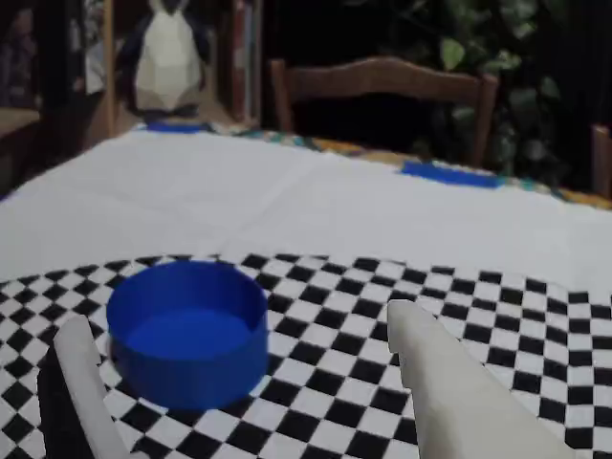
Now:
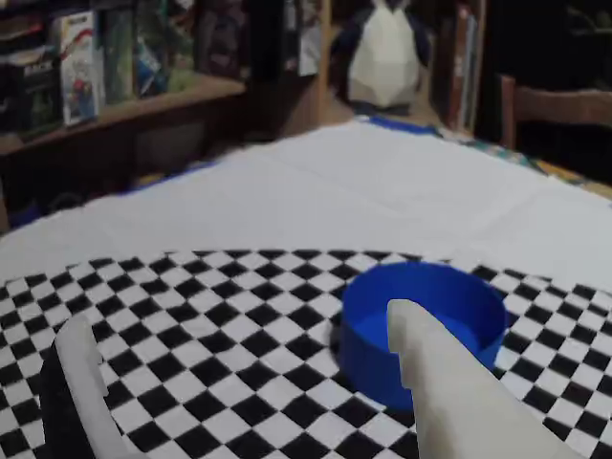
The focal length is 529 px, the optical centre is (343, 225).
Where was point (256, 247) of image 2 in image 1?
[43, 271]
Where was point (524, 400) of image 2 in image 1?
[307, 385]
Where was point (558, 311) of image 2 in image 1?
[337, 288]
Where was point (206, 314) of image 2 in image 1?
[7, 343]
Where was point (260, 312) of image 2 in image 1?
[49, 334]
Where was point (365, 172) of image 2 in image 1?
[138, 180]
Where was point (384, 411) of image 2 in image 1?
[167, 413]
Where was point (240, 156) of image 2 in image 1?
[29, 184]
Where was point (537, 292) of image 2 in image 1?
[312, 272]
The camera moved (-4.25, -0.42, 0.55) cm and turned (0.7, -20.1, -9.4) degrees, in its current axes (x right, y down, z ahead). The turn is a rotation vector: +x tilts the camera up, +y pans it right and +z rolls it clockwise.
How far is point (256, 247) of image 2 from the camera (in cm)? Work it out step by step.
Match in image 1: (43, 271)
Lens distortion: too large to triangulate
Estimated depth ≈ 42.8 cm
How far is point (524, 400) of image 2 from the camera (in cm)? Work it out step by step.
Match in image 1: (307, 385)
Lens distortion: too large to triangulate
Estimated depth ≈ 28.4 cm
